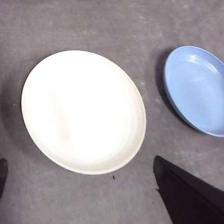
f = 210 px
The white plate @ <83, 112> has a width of 20 cm.
